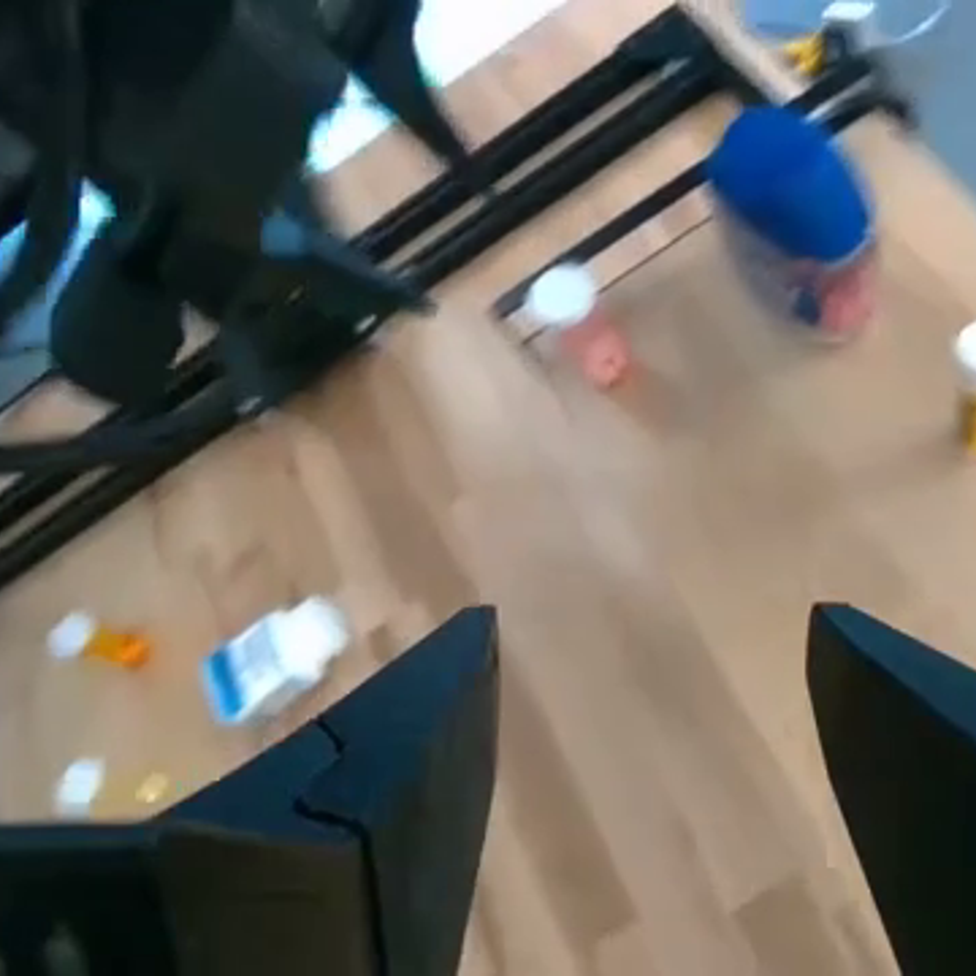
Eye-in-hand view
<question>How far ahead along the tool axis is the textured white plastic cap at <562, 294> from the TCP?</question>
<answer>Still 25.9 cm.</answer>
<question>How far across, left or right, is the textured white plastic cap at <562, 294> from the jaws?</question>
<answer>Estimate: 2.0 cm to the left.</answer>
